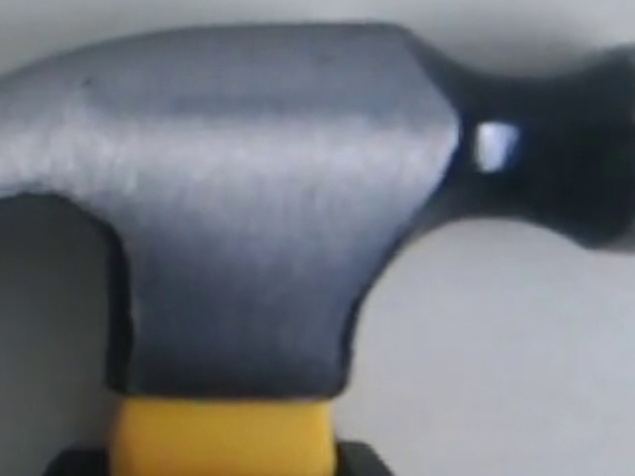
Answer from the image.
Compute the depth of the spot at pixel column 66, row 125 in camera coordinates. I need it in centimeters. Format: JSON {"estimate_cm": 8.5}
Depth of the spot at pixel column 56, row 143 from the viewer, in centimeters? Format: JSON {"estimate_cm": 8.5}
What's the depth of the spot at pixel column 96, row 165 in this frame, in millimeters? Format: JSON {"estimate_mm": 86}
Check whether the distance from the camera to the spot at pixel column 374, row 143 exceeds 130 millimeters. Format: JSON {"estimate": false}
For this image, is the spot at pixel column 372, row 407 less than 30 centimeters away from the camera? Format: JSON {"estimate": true}
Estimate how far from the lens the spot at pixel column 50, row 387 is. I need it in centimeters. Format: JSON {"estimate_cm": 12.0}
